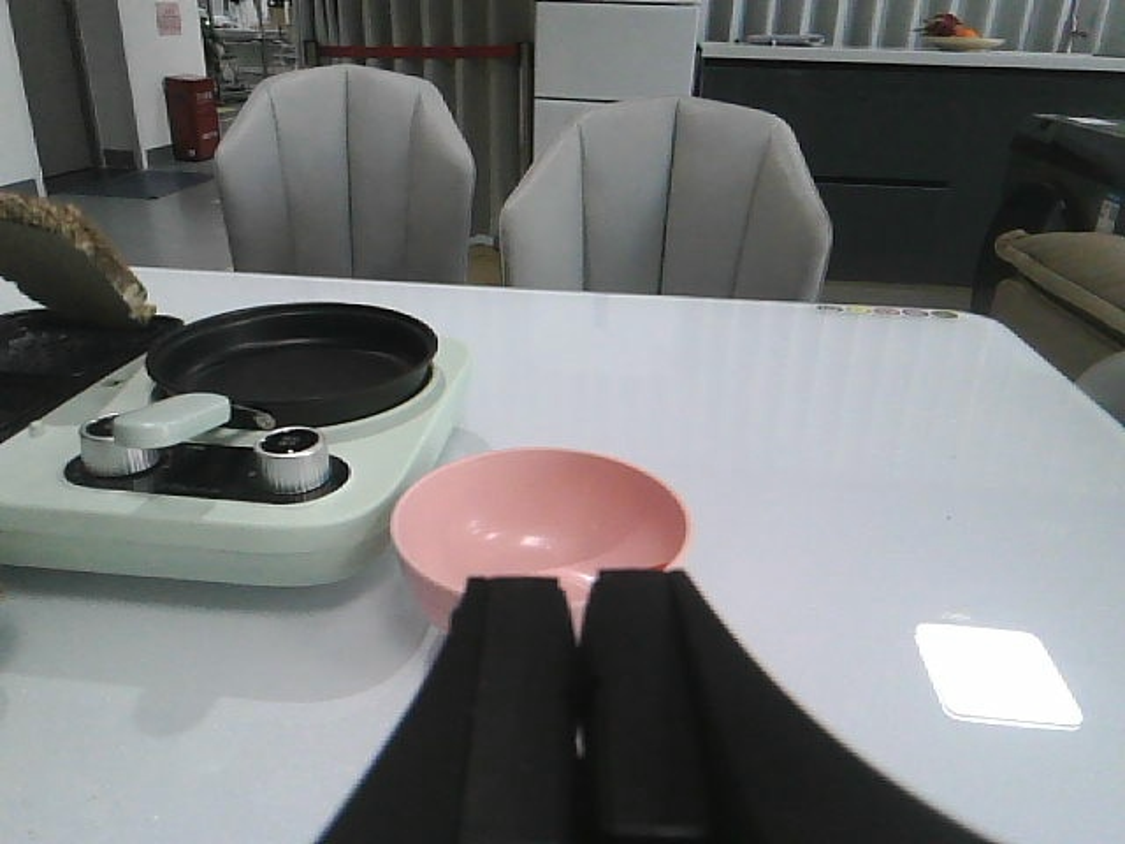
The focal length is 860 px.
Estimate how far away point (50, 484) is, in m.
0.40
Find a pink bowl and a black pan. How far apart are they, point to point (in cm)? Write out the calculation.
Pink bowl: at (559, 514), depth ≈ 43.8 cm
Black pan: at (313, 364), depth ≈ 55.1 cm
Offset in the image plane ≈ 17.6 cm
Depth offset = 55.1 - 43.8 = 11.3 cm
Total distance = √(offset in the image plane² + depth offset²) = √(17.6² + 11.3²) = 20.9 cm
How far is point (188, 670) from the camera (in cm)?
37.7
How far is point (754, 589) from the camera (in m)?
0.44
